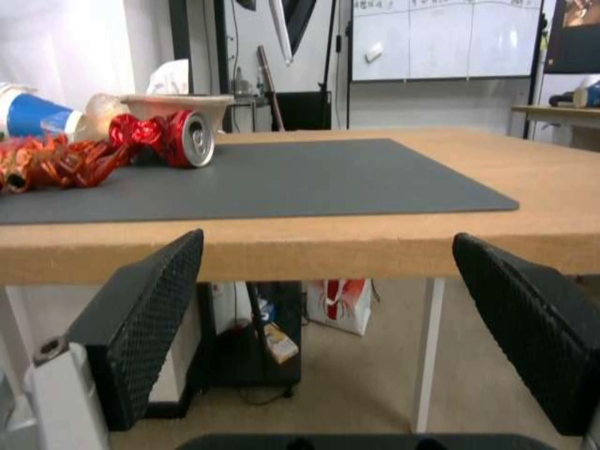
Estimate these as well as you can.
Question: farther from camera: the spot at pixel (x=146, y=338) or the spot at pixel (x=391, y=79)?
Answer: the spot at pixel (x=391, y=79)

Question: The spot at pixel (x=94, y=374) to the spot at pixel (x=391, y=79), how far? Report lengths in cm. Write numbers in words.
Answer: two hundred seventy-three centimetres

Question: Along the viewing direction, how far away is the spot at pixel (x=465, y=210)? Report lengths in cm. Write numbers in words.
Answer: twenty-three centimetres

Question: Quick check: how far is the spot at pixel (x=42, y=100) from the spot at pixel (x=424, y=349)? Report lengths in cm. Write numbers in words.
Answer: ninety-nine centimetres

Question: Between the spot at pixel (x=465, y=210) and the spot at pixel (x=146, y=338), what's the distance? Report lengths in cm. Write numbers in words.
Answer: twenty-two centimetres

